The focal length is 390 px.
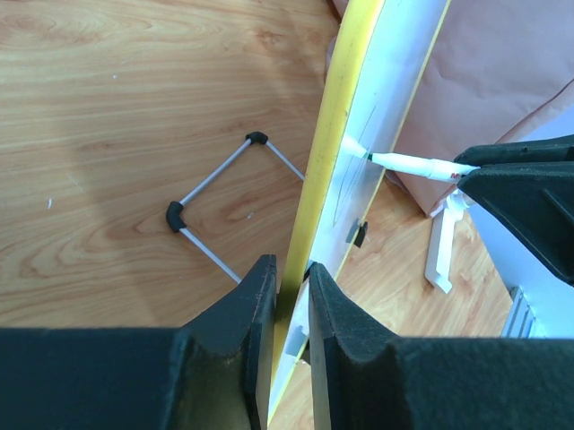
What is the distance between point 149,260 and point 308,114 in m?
0.29

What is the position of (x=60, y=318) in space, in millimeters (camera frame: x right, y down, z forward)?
(-135, 62, 231)

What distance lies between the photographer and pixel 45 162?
0.26 metres

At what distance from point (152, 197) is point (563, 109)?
0.38m

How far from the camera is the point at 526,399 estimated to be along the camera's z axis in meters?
0.03

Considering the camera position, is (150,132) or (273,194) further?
(273,194)

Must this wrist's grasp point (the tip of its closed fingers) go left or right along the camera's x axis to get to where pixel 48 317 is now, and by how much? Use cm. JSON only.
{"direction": "left", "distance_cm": 14.2}

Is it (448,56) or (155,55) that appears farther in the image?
(448,56)

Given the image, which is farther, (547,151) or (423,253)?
(423,253)

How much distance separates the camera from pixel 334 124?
0.283 ft

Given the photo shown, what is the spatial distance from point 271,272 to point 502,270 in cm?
83.6

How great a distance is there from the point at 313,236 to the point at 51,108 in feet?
0.82

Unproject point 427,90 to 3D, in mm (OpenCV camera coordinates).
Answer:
(160, -143, 438)

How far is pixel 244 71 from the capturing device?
1.419 ft

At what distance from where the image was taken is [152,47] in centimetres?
35.4

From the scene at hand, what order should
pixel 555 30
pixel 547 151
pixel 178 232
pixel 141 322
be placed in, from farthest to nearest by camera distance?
pixel 555 30 → pixel 178 232 → pixel 141 322 → pixel 547 151

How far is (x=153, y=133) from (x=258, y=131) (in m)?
0.12

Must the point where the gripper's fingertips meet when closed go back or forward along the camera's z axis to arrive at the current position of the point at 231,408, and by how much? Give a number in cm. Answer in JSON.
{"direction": "back", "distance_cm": 9.2}

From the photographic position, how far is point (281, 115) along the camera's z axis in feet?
1.47

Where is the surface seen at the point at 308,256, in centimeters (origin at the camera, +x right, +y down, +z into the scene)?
(0.6, 1.2, 11.4)

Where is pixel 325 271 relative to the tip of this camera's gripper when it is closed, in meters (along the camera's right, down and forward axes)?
(0.010, -0.002, -0.025)

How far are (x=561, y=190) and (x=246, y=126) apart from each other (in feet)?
0.97

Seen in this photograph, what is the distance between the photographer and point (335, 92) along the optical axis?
8.4 cm

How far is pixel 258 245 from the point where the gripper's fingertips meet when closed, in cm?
20.8

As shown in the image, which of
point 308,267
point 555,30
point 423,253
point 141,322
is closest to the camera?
point 308,267

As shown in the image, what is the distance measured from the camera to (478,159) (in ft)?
0.61

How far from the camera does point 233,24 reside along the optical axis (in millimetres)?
449
